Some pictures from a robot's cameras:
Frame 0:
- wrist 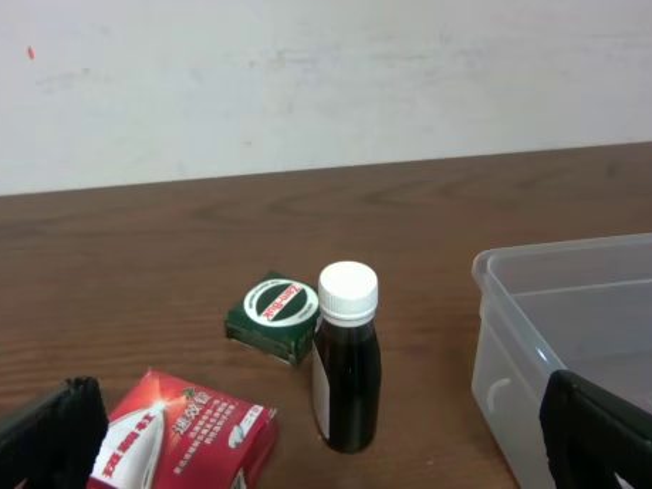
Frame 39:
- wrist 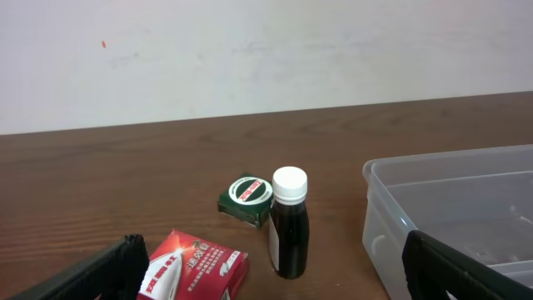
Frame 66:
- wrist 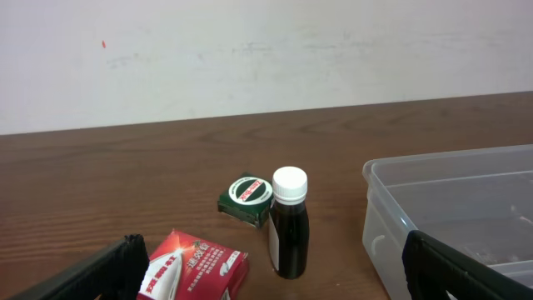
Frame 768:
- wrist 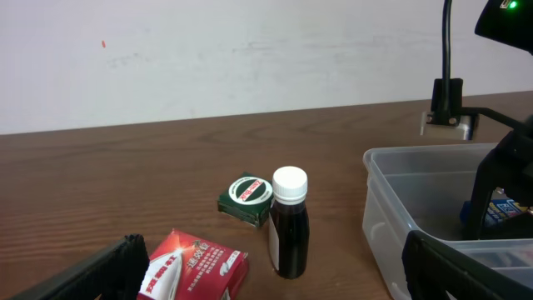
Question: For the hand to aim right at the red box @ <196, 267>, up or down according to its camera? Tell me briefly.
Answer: Down, in its own frame.

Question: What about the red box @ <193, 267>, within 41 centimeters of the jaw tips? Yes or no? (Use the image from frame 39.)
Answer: yes

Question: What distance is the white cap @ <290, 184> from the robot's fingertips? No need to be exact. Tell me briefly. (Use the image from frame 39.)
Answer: My estimate: 13 centimeters.

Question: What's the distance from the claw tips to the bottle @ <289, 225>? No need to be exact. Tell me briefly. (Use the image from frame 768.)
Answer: About 15 centimeters from the bottle @ <289, 225>.

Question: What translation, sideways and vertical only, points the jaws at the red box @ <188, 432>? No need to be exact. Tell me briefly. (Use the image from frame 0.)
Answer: Go 6 centimeters to the left and 13 centimeters down.

